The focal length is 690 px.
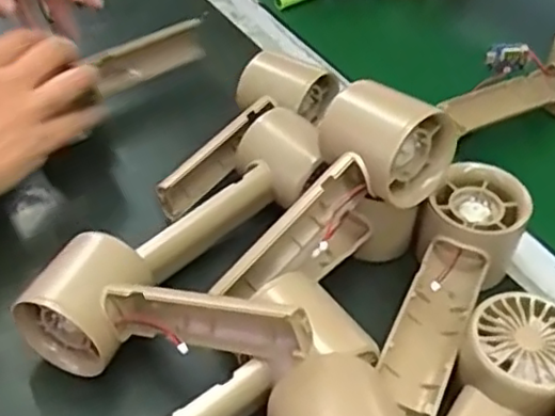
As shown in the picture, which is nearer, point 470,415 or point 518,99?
point 470,415

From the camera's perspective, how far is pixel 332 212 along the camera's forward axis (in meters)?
0.388

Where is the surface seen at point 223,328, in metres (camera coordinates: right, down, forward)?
(-0.026, 0.058, 0.338)

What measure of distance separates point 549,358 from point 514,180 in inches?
4.50

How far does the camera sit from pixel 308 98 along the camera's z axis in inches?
19.00

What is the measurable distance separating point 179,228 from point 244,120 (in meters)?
0.104

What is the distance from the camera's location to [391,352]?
0.357m

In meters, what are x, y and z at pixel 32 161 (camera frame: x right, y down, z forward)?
(-0.153, -0.029, 0.423)

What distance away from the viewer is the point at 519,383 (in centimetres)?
31.9

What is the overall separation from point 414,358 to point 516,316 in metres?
0.055

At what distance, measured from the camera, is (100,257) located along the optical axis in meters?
0.369

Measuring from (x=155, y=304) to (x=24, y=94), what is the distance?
0.169 m

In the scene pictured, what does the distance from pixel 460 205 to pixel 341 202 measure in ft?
0.240

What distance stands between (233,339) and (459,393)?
112 millimetres

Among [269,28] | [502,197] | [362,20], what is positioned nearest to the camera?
[502,197]

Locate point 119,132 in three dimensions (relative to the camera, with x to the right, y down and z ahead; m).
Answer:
(-0.128, -0.061, 0.548)

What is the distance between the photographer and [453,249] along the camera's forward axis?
0.390 meters

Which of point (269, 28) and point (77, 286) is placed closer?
point (77, 286)

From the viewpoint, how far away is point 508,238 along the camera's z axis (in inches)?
15.24

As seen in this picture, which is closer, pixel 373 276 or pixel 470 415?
pixel 470 415

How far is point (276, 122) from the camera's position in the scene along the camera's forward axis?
455 millimetres

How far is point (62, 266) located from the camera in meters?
0.351

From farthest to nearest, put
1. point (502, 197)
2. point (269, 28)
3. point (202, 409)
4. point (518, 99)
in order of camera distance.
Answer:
point (269, 28) → point (518, 99) → point (502, 197) → point (202, 409)
